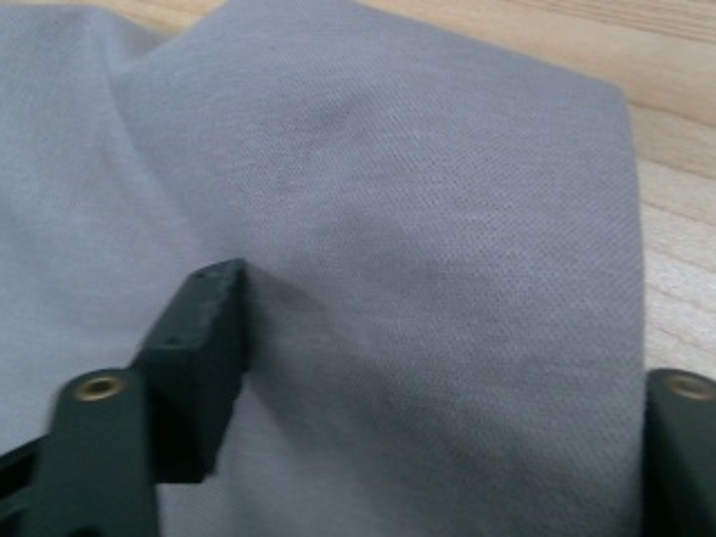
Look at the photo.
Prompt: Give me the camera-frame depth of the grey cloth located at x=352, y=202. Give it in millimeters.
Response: 90 mm

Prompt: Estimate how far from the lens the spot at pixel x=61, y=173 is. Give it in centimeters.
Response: 14.5 cm

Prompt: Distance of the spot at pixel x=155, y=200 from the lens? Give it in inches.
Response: 4.9 in

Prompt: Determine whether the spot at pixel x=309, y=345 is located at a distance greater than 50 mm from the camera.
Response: yes

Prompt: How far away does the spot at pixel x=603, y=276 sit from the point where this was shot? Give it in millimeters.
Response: 74 mm

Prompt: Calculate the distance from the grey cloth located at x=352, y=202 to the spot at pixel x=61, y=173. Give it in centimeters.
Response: 10.8 cm

